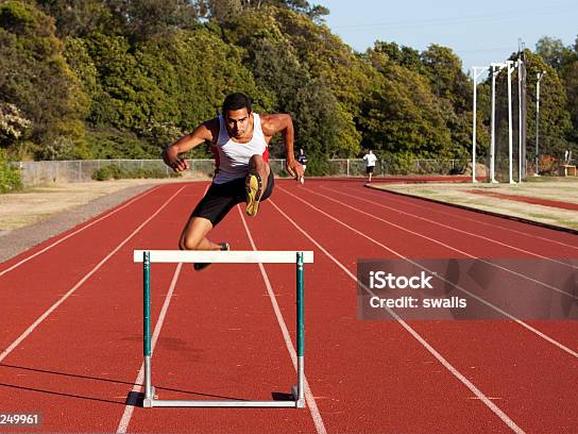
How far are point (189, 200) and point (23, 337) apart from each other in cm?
2733

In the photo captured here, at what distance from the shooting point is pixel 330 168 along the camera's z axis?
71.9 m

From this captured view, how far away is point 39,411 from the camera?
697cm

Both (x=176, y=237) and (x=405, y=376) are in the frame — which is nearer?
(x=405, y=376)

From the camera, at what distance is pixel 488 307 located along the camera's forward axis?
460 inches

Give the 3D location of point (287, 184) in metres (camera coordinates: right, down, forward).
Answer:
(-0.08, -1.60, 53.16)

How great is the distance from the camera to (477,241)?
20032mm

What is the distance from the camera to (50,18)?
60.5 m

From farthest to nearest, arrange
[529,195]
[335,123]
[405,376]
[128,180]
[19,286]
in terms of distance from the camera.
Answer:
[335,123] → [128,180] → [529,195] → [19,286] → [405,376]

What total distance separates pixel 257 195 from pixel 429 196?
31993 millimetres

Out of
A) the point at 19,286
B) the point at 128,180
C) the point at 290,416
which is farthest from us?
the point at 128,180

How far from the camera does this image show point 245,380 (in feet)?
26.3

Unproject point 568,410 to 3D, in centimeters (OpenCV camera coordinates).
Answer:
(183, 126, 703)

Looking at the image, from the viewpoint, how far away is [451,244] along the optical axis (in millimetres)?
19615

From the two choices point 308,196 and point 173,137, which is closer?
point 308,196

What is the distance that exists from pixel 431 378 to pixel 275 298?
469 centimetres

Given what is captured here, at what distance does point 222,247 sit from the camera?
8184 mm

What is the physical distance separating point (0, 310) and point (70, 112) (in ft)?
156

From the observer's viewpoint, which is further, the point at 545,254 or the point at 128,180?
the point at 128,180

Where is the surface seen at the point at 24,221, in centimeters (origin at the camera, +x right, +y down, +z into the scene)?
(-623, 11, 2551)

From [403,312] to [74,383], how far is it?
450 centimetres

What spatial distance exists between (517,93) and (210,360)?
40.1 meters

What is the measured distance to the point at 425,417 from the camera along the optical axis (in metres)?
6.80
